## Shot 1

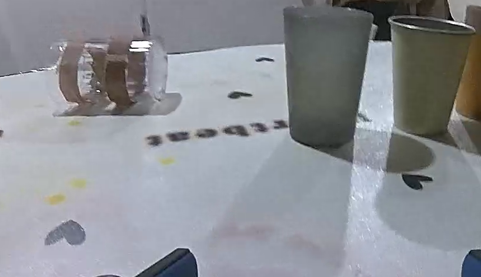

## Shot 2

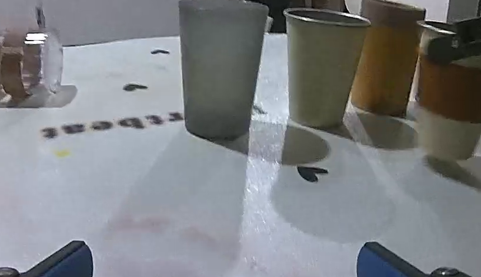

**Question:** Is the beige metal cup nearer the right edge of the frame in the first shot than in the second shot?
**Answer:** Yes.

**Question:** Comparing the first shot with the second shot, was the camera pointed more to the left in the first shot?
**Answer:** Yes.

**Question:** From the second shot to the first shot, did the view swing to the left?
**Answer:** Yes.

